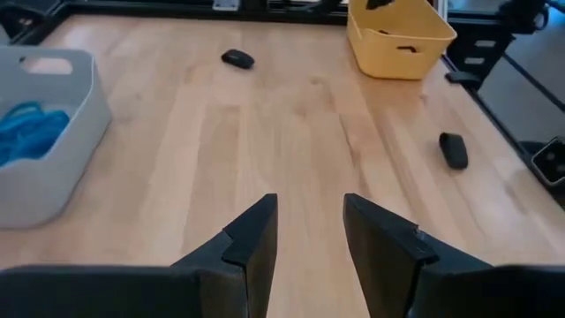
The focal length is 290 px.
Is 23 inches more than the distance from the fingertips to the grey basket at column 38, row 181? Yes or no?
yes
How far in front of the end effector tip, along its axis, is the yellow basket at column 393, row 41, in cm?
36.1 centimetres
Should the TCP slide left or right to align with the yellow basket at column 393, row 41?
right
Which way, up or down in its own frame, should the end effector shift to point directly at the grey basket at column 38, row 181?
down
